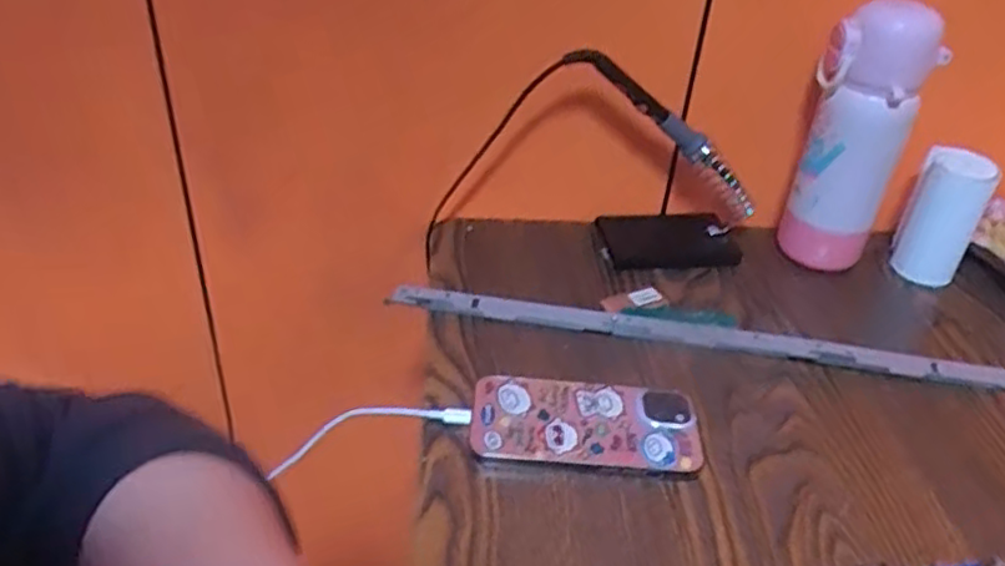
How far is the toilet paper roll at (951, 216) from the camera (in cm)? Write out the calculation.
Edge pixels: (973, 151), (910, 282)
Physical size parallel to the image plane: about 12.2 cm
Size in the image = sqrt((973 - 910)^2 + (282 - 151)^2) = 145 px
Focal length: about 770 px
Depth = focal length * physical size / size in the image = 770 * 12.2 / 145 = 64.8 cm
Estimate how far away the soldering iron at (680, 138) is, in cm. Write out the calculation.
Edge pixels: (582, 49), (751, 216)
Physical size parallel to the image plane: about 18.8 cm
Size in the image = sqrt((751 - 582)^2 + (216 - 49)^2) = 238 px
Depth = focal length * physical size / size in the image = 770 * 18.8 / 238 = 60.8 cm
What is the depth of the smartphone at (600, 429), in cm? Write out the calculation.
Edge pixels: (471, 414), (699, 432)
Physical size parallel to the image plane: about 14.9 cm
Size in the image = sqrt((699 - 471)^2 + (432 - 414)^2) = 229 px
Depth = focal length * physical size / size in the image = 770 * 14.9 / 229 = 50.1 cm
